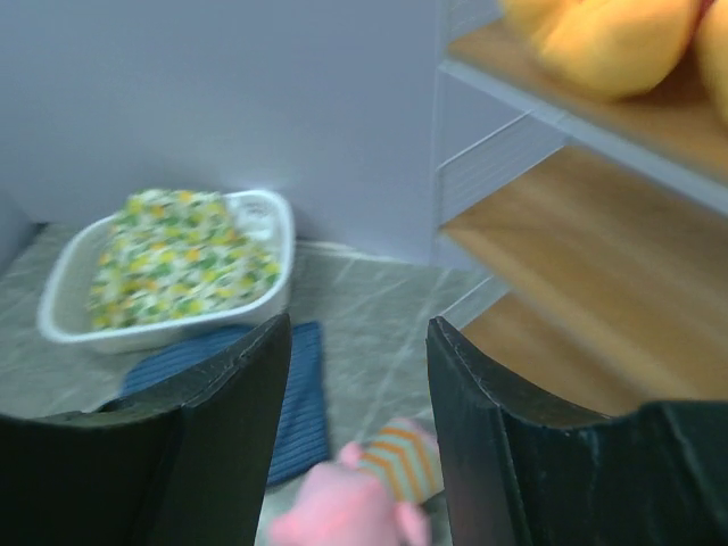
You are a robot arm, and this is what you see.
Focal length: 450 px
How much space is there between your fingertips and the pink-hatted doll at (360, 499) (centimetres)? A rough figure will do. Approximately 35 cm.
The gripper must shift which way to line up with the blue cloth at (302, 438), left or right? Left.
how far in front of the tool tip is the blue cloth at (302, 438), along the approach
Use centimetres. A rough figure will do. Approximately 11 cm.
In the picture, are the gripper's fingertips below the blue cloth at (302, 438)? No.
